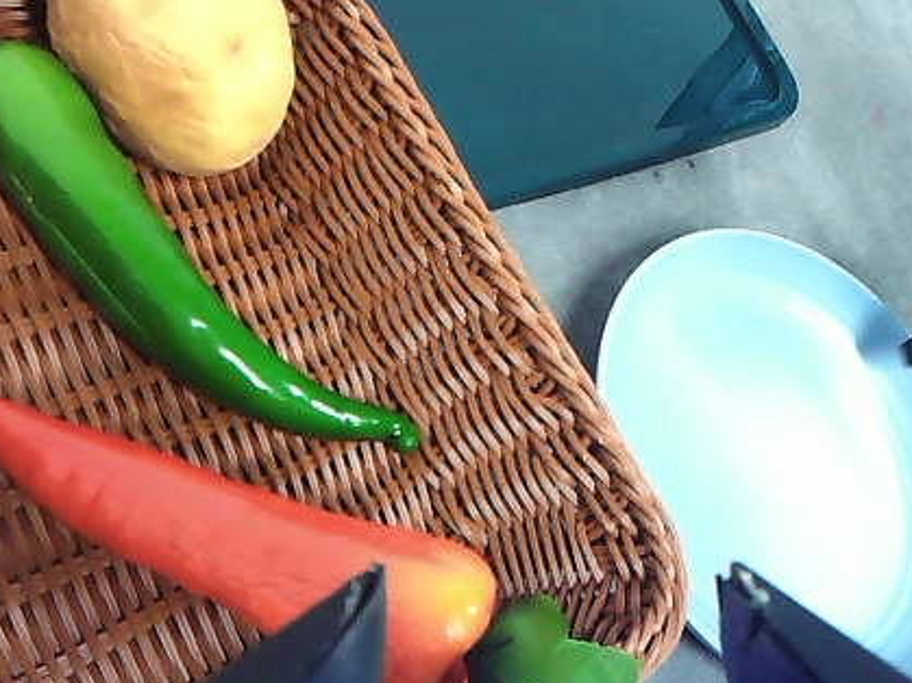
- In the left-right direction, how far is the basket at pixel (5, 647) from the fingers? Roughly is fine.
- Left 14 cm
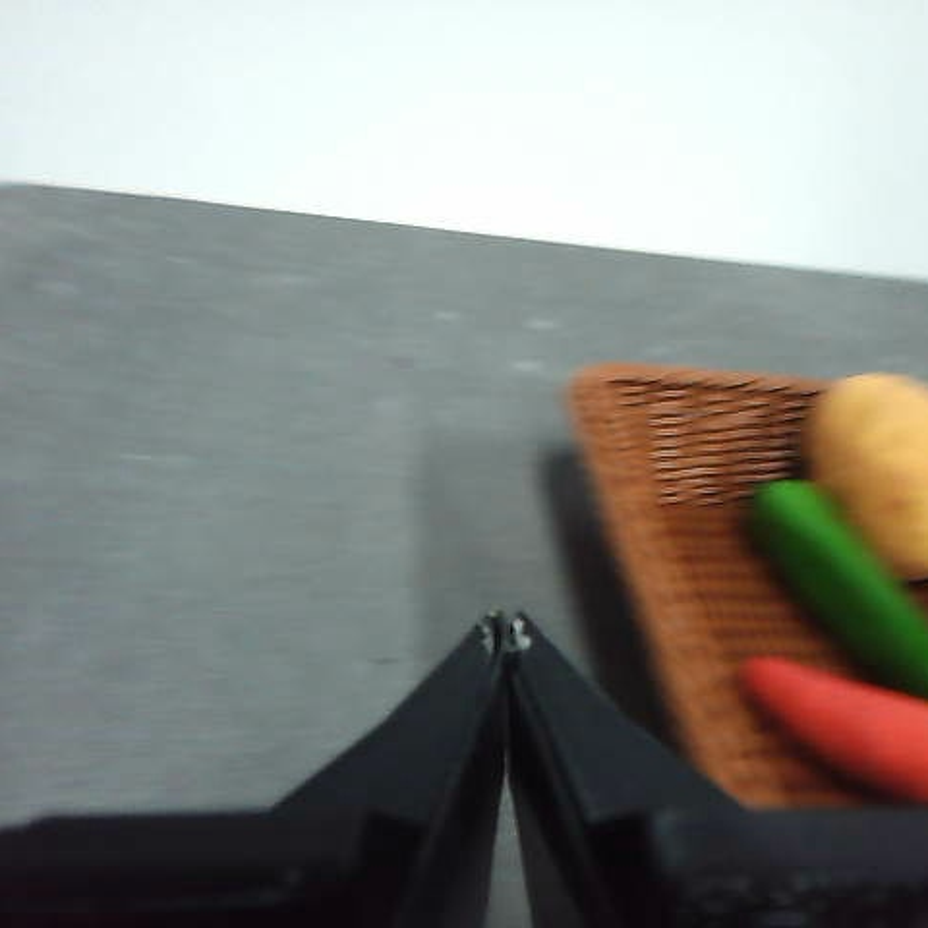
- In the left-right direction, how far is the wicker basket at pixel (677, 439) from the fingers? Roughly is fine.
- Right 8 cm
